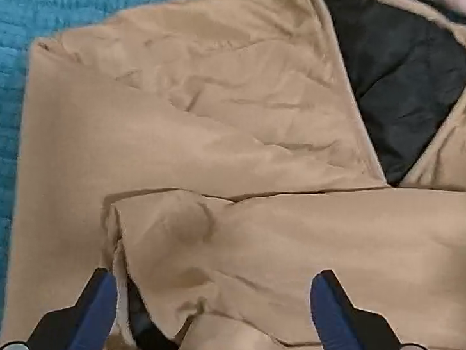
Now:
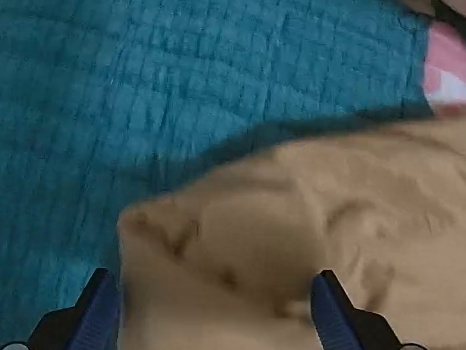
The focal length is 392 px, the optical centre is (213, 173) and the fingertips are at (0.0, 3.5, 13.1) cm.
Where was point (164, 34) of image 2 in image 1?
out of view
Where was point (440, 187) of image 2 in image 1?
[232, 22]
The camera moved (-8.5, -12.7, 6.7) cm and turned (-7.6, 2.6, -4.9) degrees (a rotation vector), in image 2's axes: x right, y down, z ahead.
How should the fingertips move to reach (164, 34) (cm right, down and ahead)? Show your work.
In image 1: out of view, so can't triangulate
Estimated depth: about 15.9 cm
Right of the camera: about -2.1 cm
Down from the camera: about -5.9 cm
Offset = (right, down, depth) - fingertips = (-2.1, -5.9, 15.9) - (0.0, 3.5, 13.1) = (-2.1, -9.4, 2.8) cm
Between the fingers? no
